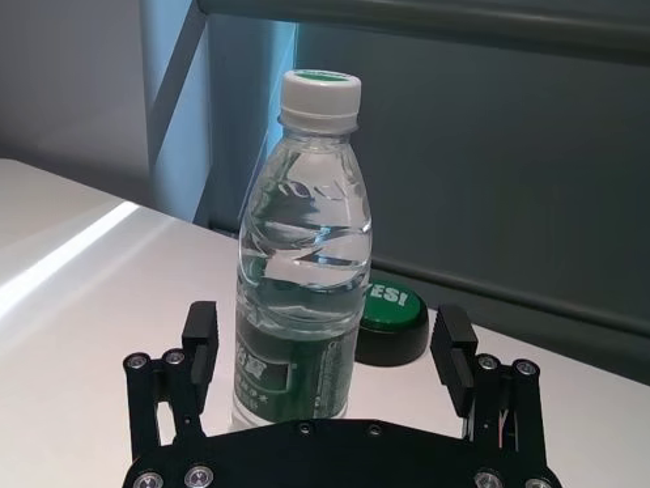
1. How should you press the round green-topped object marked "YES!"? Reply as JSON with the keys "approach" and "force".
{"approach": "go around the object in front of it, then push straight down on the green top with closed fingers", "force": "gentle"}
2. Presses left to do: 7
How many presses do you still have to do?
7 presses
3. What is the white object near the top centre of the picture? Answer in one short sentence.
It is a screw cap with a green top.
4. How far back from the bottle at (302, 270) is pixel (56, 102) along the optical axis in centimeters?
46.6 cm.
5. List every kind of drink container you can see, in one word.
Bottle
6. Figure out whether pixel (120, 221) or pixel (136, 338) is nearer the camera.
Pixel (136, 338).
